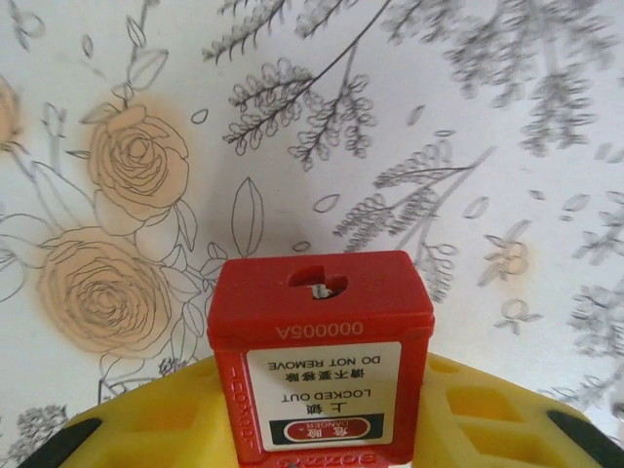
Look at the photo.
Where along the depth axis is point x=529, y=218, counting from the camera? 9.3 cm
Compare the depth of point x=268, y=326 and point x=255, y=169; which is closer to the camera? Point x=268, y=326
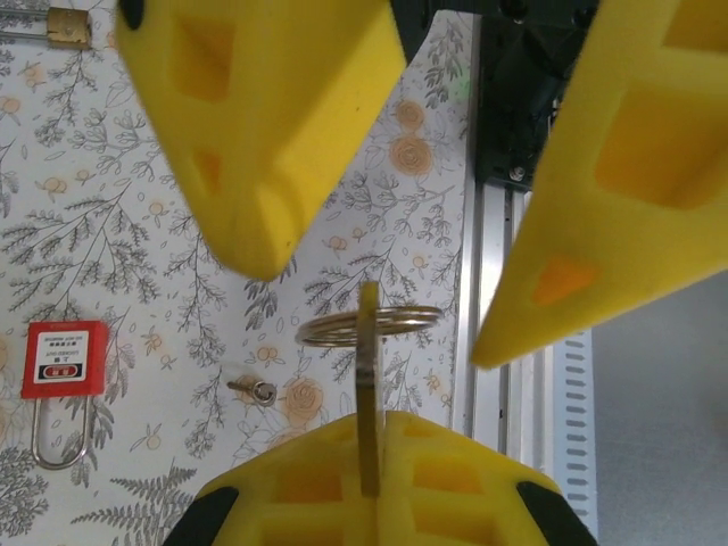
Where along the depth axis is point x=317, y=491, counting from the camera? 7.3 cm
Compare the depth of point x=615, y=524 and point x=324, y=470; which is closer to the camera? Point x=324, y=470
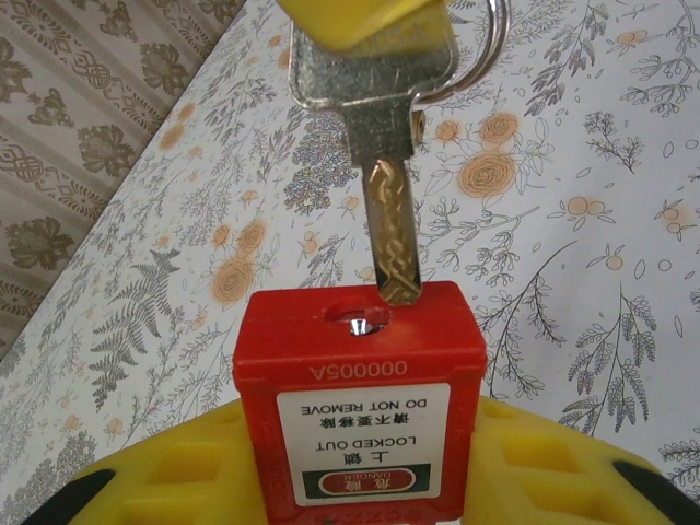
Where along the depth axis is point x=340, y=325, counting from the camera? 6.9 cm
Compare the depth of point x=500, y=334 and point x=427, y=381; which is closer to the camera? Point x=427, y=381
